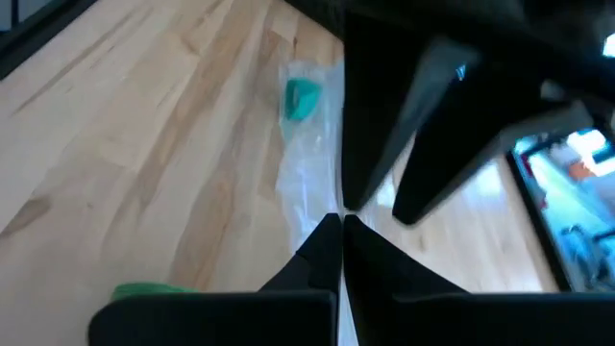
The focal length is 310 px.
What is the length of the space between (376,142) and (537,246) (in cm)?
60.0

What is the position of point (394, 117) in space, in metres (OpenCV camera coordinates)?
(0.023, -0.016, 0.089)

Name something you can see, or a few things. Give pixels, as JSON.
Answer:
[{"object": "bag", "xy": [322, 206]}]

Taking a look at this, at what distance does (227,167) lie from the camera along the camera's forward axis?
0.872 feet

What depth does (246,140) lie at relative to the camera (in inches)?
11.52

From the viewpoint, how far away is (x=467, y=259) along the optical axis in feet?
1.31

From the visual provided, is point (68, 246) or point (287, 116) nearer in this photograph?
point (68, 246)

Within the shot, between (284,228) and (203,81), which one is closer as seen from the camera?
(284,228)

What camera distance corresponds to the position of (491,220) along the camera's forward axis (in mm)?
492

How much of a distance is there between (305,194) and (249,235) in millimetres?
75

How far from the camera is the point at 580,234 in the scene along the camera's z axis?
2.98 meters

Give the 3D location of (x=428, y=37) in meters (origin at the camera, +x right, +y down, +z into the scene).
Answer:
(0.030, -0.035, 0.080)

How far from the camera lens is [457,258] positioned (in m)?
0.39

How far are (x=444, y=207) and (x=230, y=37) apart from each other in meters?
0.35

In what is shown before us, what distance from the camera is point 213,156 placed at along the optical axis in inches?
10.39

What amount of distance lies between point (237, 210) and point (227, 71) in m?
0.16

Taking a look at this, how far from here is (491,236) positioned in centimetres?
46.7

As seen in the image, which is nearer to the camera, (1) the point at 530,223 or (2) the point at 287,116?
(2) the point at 287,116
